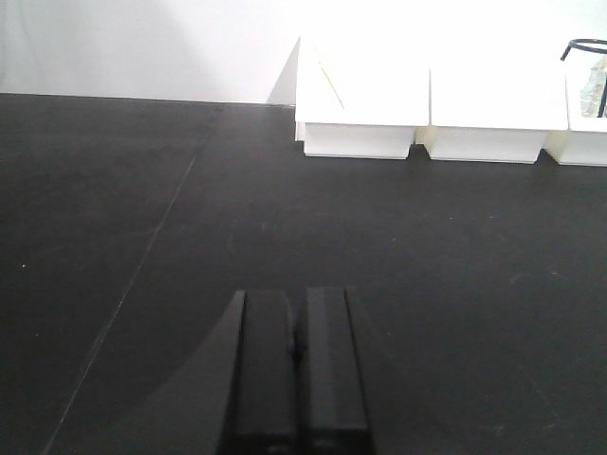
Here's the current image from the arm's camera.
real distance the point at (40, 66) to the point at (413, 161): 0.604 metres
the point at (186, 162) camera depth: 0.567 metres
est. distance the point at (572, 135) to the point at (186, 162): 0.459 metres
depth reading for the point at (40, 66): 0.753 metres
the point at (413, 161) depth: 0.584 metres
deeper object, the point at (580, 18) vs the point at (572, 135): the point at (580, 18)
